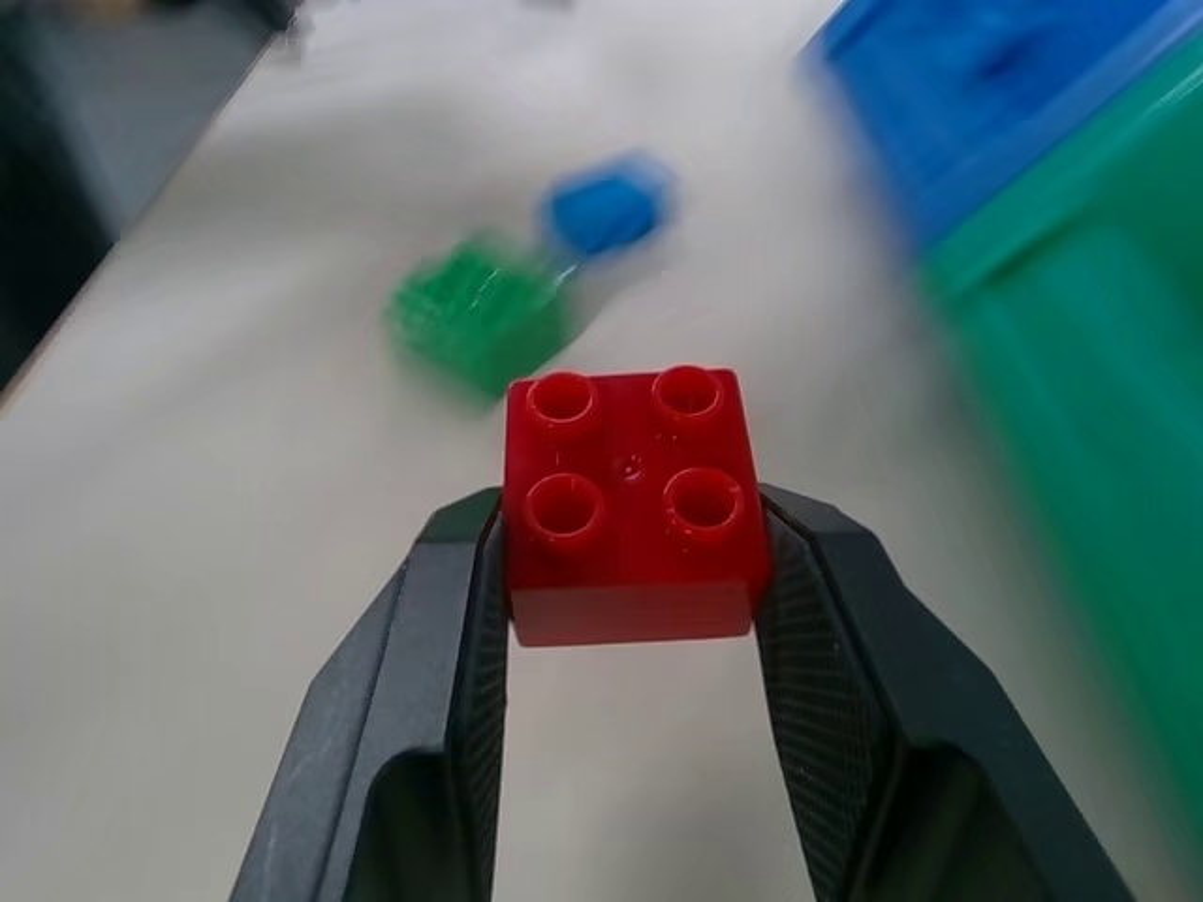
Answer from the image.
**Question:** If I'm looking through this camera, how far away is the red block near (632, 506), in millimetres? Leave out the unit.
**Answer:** 88

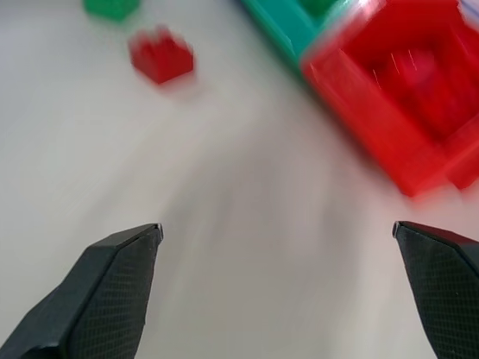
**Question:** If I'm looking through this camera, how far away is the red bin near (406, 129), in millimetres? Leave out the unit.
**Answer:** 191

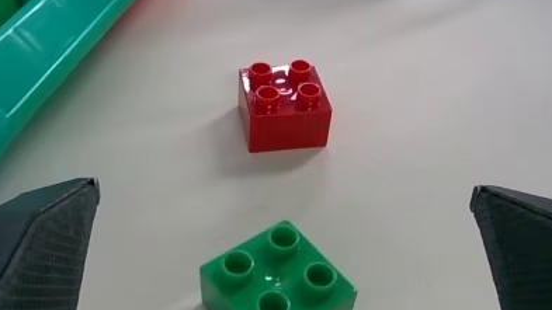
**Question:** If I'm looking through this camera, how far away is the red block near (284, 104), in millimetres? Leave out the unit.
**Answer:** 212

